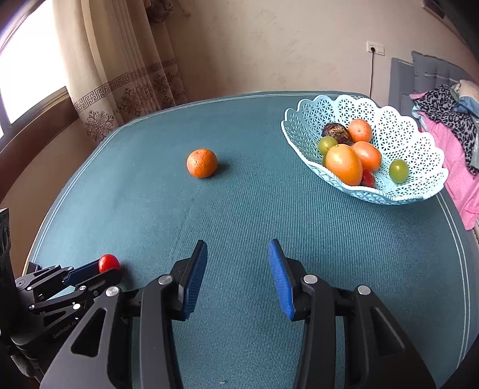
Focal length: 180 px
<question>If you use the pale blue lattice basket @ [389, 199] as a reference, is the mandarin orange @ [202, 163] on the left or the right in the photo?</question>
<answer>Left.</answer>
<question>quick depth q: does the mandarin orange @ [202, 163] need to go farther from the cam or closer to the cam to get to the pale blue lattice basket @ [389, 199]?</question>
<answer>Closer.</answer>
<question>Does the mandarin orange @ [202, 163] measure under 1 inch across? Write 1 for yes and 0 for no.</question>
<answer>0</answer>
